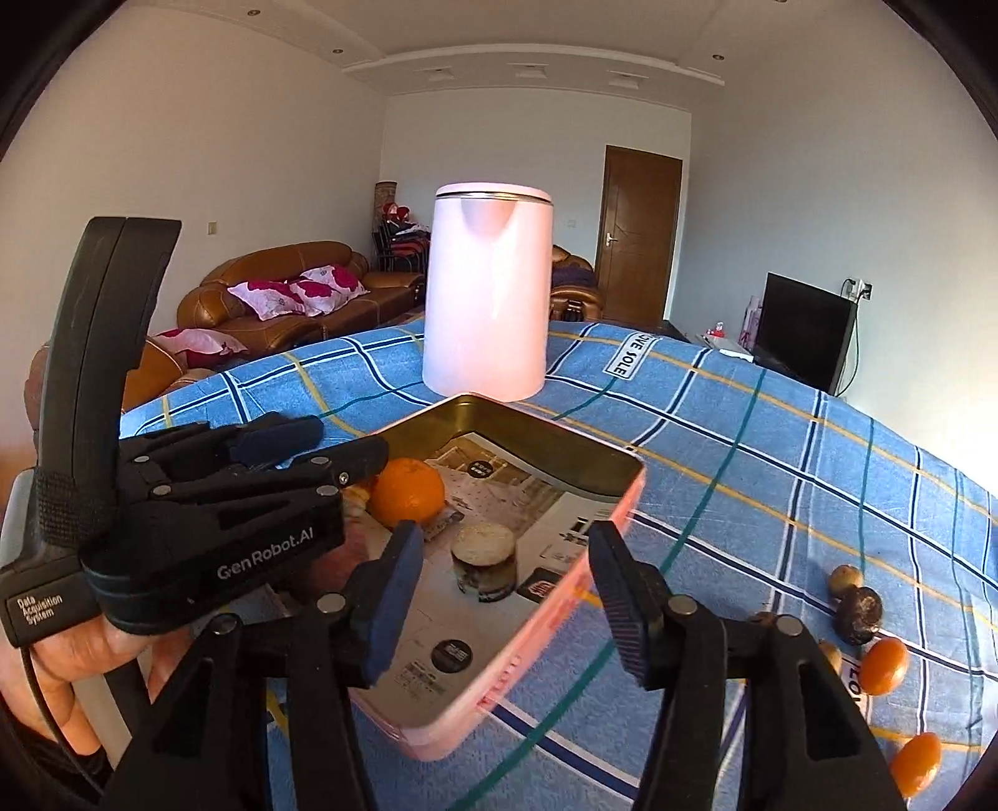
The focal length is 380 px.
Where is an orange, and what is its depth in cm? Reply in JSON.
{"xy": [406, 491], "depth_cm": 20.7}
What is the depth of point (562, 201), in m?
3.615
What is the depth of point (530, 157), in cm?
341.1
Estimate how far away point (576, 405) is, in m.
0.390
